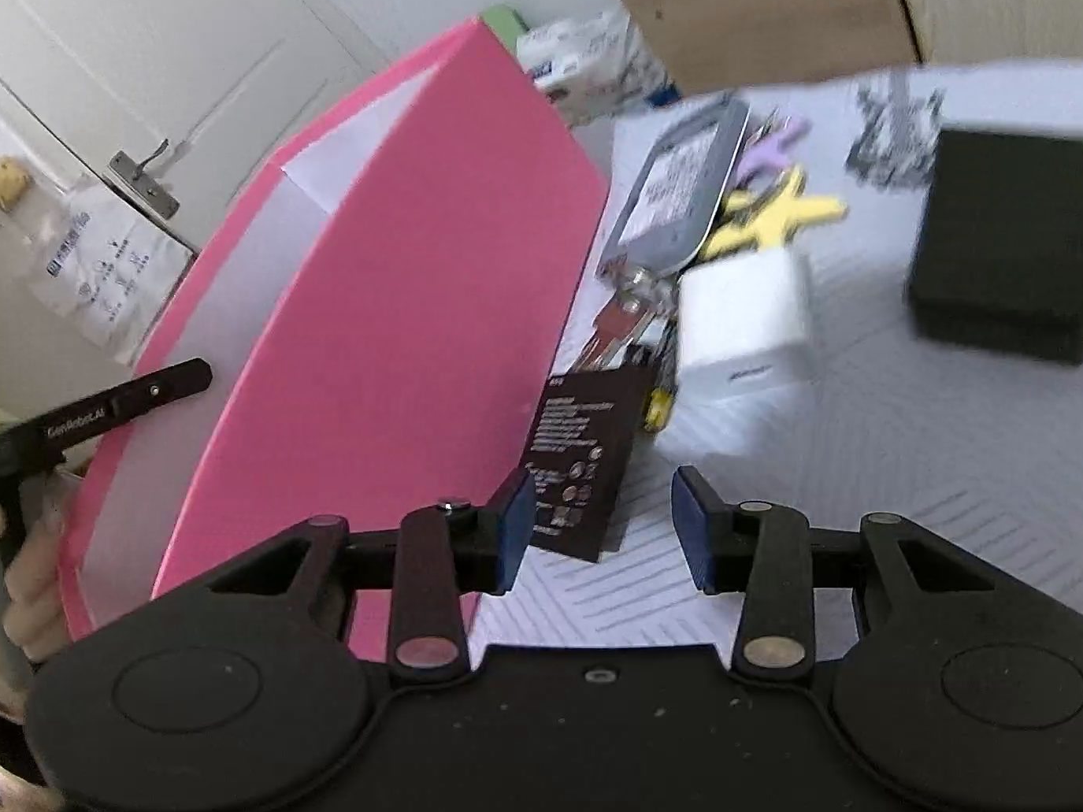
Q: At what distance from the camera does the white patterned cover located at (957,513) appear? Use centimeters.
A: 12.8 cm, roughly.
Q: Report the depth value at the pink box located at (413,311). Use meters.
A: It's about 0.183 m away.
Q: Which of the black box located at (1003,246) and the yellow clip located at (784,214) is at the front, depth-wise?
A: I'd say the black box.
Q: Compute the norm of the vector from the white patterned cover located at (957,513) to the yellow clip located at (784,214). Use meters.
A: That's roughly 0.123 m.
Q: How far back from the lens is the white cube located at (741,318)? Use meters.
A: The white cube located at (741,318) sits about 0.176 m away.
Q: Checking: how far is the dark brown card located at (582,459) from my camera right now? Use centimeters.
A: Its depth is about 19.0 cm.
